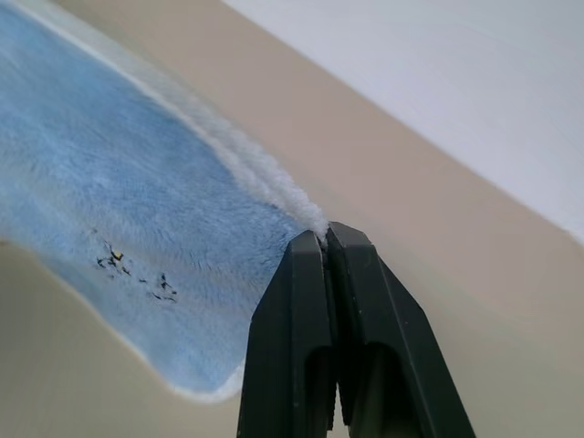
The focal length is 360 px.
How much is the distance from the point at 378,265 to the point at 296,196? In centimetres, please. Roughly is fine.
My estimate is 3 centimetres.
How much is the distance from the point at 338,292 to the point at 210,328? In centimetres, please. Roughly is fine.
My estimate is 7 centimetres.
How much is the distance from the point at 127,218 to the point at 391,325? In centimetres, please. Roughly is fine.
My estimate is 9 centimetres.
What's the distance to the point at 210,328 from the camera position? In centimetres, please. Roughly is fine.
It's roughly 13 centimetres from the lens.
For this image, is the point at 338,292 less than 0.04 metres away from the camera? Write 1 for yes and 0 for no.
0
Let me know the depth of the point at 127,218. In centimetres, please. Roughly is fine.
The depth is 12 centimetres.
